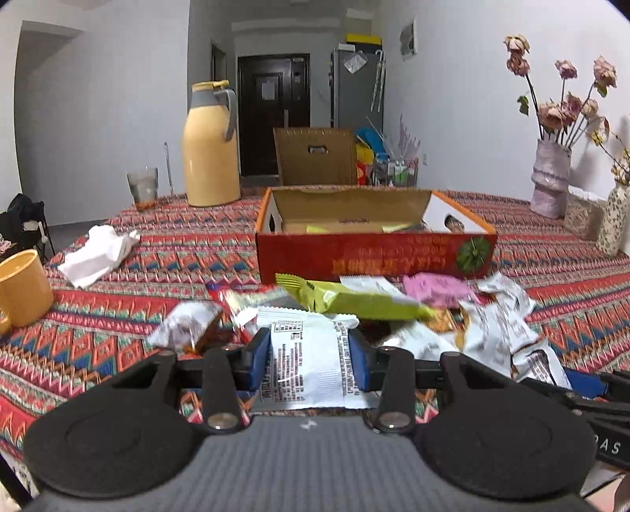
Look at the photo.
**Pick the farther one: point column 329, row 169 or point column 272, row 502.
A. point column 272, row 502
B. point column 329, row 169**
B

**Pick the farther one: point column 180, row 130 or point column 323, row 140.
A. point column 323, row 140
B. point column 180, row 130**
B

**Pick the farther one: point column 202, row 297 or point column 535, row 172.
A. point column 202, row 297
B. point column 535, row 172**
B

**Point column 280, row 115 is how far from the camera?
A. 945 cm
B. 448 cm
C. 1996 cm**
B

